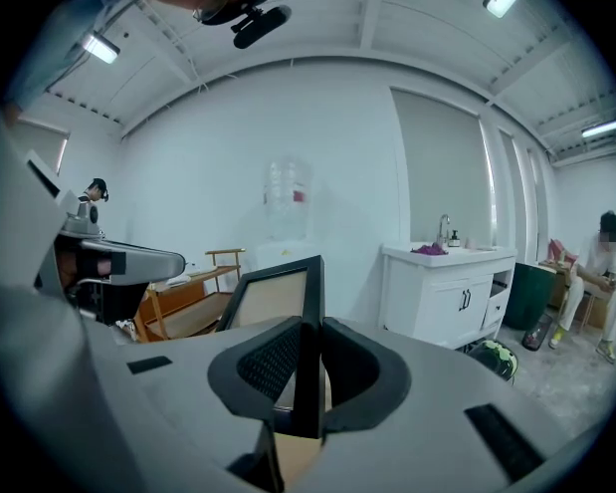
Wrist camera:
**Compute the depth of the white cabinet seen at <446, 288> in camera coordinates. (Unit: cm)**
58.9 cm

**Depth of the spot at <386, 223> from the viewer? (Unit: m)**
1.043 m

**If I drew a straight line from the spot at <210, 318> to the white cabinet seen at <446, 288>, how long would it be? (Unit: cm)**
127.4 cm

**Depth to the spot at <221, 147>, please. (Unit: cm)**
113.8 cm

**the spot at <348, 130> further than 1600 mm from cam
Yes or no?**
No

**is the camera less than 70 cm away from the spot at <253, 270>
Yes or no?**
No

